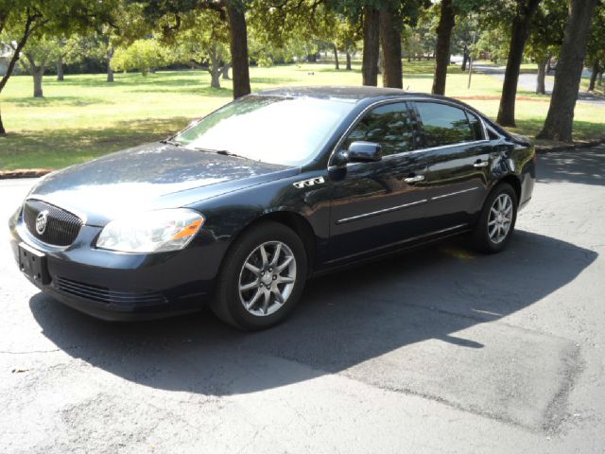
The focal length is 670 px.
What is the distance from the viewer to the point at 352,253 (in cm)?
521

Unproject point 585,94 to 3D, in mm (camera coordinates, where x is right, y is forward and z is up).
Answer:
(19856, 46875, 9315)

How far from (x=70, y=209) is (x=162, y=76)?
71.3 m

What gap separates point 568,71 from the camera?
1750 cm

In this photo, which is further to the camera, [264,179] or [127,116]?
[127,116]

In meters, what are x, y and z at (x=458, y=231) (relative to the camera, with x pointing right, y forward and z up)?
(1.48, 6.31, -0.04)

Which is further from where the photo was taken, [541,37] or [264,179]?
[541,37]

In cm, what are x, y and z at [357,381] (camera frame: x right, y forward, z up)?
(33, 397, -92)

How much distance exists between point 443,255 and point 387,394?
3117 mm

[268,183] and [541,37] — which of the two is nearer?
[268,183]

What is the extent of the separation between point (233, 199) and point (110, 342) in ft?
4.06

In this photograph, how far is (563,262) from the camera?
6.65 metres

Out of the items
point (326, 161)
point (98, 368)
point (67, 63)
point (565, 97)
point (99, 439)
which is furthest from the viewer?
point (67, 63)

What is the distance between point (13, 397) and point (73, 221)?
3.69 ft

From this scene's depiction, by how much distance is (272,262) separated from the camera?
4.60 metres

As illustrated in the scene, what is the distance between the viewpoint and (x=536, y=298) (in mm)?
5559

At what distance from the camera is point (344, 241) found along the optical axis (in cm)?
510

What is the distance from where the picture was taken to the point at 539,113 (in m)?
28.5

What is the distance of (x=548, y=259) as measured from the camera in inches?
265

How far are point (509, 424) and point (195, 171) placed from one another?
2.62 meters

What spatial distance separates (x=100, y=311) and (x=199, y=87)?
48398mm

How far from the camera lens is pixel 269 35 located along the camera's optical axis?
22766 millimetres

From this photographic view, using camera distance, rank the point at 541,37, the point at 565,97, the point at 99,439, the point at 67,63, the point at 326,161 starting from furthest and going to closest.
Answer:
the point at 67,63 > the point at 541,37 > the point at 565,97 > the point at 326,161 > the point at 99,439
